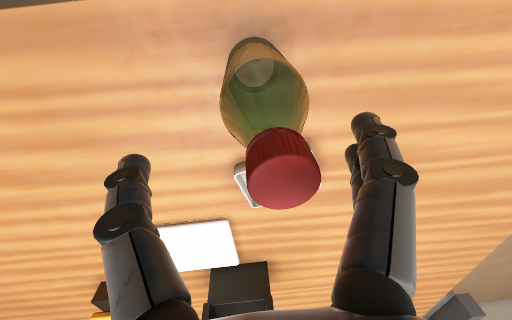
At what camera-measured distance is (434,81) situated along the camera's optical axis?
0.293 metres

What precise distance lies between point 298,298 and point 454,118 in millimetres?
683

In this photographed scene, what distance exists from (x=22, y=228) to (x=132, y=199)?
1.790 ft

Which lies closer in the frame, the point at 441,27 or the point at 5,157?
the point at 441,27

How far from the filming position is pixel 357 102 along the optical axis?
0.304 meters

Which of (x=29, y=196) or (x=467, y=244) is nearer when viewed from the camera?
(x=29, y=196)

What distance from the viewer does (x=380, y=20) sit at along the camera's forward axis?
0.245 meters

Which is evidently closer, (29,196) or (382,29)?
(382,29)

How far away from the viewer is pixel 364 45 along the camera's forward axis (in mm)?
260

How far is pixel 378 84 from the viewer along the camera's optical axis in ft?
0.953

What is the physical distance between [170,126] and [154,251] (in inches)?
10.67

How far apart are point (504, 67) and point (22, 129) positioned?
682 mm

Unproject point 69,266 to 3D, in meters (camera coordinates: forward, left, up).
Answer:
(0.506, 0.454, -0.259)

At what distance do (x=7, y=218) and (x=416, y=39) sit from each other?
737 millimetres

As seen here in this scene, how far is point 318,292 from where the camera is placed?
69.3 cm

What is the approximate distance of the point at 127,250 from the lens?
64 millimetres

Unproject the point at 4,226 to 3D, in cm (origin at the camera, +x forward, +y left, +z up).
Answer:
(40.9, 49.5, -13.1)

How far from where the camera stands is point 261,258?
0.543 meters

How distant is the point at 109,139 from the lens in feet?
1.027

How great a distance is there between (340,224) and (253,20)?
0.438m

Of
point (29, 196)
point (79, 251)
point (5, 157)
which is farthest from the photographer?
point (79, 251)

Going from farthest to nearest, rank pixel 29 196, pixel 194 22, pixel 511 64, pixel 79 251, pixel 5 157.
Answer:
pixel 79 251 → pixel 29 196 → pixel 5 157 → pixel 511 64 → pixel 194 22

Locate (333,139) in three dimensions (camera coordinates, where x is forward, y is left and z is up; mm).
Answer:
(340, -127, 34)
